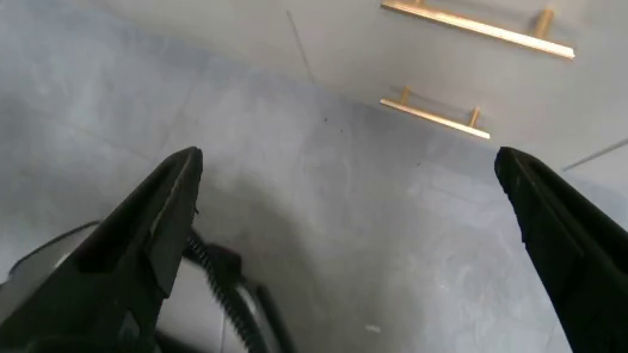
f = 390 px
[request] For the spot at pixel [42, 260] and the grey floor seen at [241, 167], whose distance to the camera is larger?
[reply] The grey floor seen at [241, 167]
